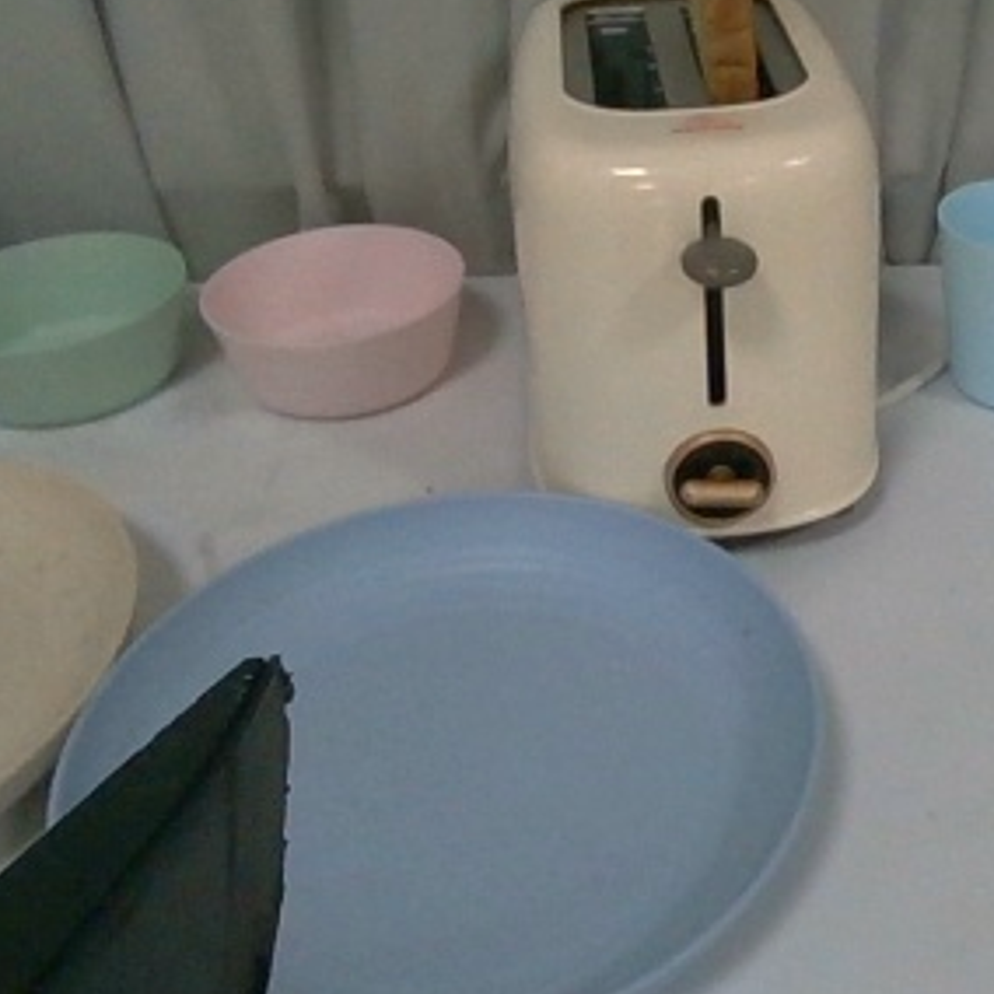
<question>Teleop here, how wide is the toaster so I can set the jaws? Tell me briefly.</question>
<answer>roughly 125 mm</answer>
<question>What is the longest dimension of the toaster? Answer in a sentence.</question>
<answer>I'd guess 183 mm.</answer>
<question>I want to know how far the toaster is from the camera. Answer in a sentence.</question>
<answer>It's roughly 458 mm from the lens.</answer>
<question>From the camera, how far is the blue plate located at (x=558, y=722)? Tell me briefly.</question>
<answer>Roughly 448 mm.</answer>
